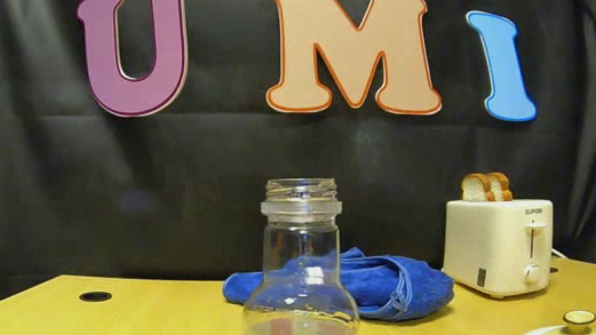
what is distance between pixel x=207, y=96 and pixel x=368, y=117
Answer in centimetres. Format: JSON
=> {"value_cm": 28.7}
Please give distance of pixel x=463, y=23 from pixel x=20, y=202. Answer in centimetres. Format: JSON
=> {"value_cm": 98.9}
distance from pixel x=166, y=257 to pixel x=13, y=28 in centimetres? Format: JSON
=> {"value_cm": 61.2}
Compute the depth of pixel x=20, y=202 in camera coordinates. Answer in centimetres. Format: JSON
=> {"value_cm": 52.4}
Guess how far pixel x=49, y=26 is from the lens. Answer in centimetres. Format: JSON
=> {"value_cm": 54.8}
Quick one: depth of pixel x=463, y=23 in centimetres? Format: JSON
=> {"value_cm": 69.3}
